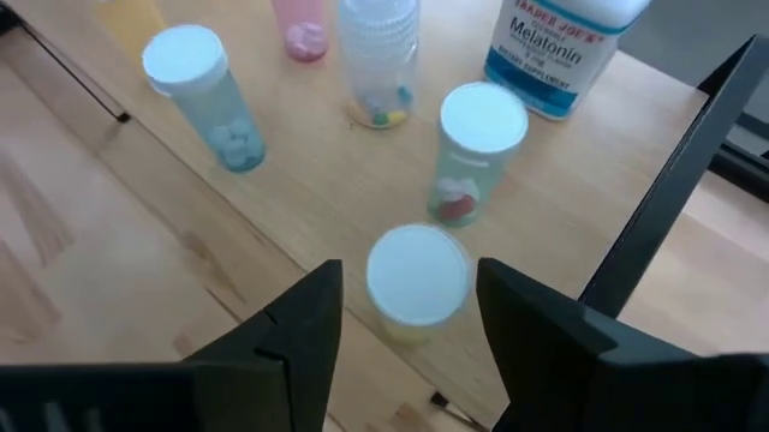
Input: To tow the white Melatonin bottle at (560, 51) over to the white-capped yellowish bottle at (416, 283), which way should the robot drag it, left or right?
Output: Left.
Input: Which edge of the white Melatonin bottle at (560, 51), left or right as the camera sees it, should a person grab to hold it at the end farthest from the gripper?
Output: Right.
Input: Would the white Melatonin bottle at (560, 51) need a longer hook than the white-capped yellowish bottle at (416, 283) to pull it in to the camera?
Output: Yes.
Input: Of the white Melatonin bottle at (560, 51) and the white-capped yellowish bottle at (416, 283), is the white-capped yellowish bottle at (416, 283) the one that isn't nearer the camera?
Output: No.
